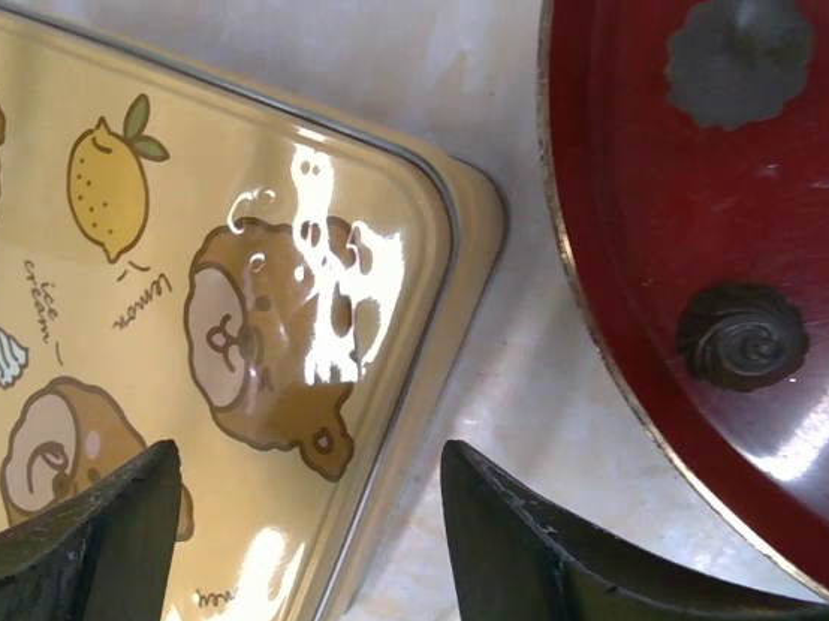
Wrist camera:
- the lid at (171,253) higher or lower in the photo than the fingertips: higher
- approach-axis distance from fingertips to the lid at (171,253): 0.047 meters
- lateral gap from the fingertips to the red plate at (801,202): 0.123 meters to the right
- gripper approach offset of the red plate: 0.053 meters
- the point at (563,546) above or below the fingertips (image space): below
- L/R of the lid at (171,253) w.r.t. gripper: left
